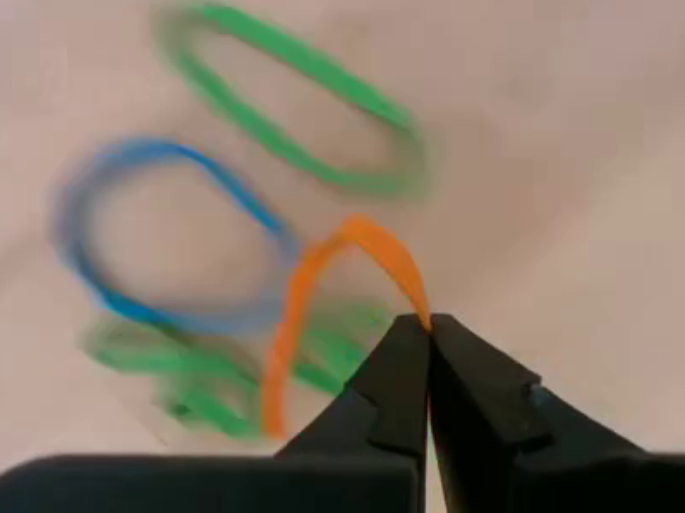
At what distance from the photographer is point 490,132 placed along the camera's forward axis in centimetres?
15.6

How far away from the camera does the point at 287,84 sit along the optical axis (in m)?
0.152

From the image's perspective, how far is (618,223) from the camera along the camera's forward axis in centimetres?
16.2

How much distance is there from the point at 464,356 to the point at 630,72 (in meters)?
0.115

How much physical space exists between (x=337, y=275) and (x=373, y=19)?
71mm

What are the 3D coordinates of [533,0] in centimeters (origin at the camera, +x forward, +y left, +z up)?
(14.9, -5.3, 7.0)

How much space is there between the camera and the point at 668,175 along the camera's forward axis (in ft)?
0.522

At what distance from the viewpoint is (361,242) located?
16.1 cm

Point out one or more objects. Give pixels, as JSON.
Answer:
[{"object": "orange rubber band", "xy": [287, 328]}]

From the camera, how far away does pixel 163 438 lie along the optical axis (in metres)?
0.171

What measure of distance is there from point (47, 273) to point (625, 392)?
0.178 meters

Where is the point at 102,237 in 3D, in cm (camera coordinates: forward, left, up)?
(15.9, 6.7, 0.5)

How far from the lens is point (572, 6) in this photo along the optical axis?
5.88 inches

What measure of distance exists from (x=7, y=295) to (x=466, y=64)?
5.69 inches

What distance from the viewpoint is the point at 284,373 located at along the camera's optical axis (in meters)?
0.167
